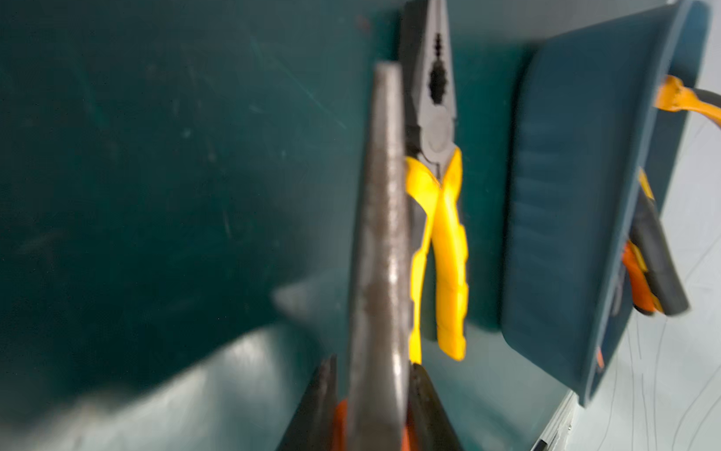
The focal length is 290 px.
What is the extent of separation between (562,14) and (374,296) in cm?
22.9

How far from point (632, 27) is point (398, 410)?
0.179 metres

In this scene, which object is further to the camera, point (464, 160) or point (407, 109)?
point (464, 160)

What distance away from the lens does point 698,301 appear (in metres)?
0.435

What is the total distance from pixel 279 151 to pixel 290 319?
5.6 cm

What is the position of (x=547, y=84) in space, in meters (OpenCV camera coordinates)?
(0.100, -0.071, 0.151)

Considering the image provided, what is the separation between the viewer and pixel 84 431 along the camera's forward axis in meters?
0.080

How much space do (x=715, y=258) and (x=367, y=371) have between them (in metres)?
0.620

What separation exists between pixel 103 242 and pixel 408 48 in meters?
0.105

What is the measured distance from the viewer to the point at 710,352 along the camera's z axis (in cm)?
43.9

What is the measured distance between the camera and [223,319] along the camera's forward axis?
3.70 inches

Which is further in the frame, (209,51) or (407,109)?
(407,109)

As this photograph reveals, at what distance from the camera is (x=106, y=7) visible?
62 millimetres

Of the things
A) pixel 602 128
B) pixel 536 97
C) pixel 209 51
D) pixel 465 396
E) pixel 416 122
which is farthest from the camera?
pixel 465 396

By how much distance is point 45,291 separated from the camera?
68mm

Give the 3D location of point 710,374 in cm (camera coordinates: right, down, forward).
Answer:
(54.4, 21.7, 44.6)

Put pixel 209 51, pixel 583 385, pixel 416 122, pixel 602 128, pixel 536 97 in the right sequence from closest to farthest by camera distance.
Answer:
pixel 209 51 → pixel 416 122 → pixel 602 128 → pixel 536 97 → pixel 583 385

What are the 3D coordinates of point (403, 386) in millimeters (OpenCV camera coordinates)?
(10, 34, 68)

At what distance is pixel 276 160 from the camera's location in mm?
91

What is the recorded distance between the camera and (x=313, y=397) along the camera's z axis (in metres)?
0.077

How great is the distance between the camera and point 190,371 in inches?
3.63

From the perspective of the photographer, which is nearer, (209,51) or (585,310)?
(209,51)

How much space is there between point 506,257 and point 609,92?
0.111m
